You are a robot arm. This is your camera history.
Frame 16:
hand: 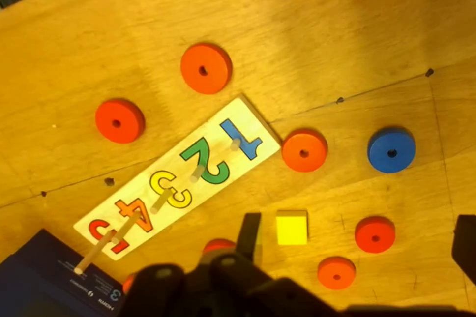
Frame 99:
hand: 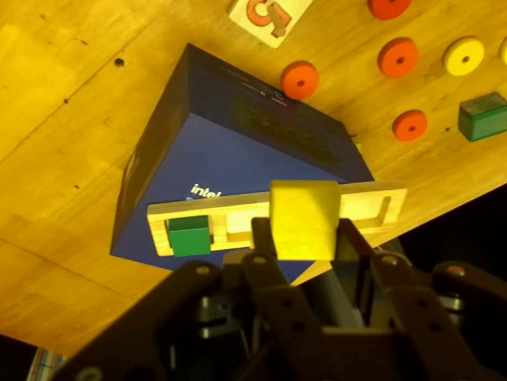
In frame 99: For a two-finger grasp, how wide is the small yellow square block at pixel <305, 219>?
about 0.028 m
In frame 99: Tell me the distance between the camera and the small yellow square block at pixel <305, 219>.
about 0.161 m
